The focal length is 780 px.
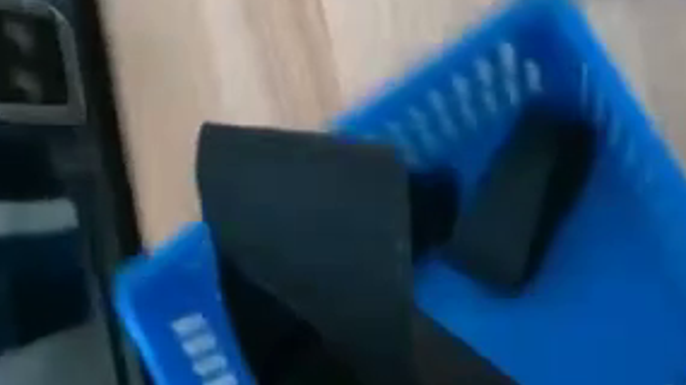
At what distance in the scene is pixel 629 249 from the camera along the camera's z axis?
22.6 centimetres

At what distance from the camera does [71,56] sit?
295 millimetres

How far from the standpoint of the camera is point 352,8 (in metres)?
0.259

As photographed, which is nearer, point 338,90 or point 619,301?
point 619,301

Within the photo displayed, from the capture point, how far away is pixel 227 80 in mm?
281

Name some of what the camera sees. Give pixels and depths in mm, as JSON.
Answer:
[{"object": "small black clip", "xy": [523, 203], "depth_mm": 216}]

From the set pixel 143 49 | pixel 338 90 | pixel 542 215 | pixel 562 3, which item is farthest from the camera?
pixel 143 49

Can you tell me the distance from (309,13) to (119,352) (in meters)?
0.151

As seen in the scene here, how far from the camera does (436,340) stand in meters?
0.092

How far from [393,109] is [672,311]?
0.099 m

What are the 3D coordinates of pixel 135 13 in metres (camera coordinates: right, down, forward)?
(-0.080, -0.069, 0.298)

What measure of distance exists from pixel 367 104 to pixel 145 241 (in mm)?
139

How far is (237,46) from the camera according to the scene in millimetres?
279

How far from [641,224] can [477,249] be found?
0.047 meters

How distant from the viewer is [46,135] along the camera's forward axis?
28.7 centimetres

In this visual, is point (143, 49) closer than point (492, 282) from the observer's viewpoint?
No

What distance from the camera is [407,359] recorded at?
84 mm

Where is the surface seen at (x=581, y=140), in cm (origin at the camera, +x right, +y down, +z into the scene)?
(6.6, -1.4, 22.0)
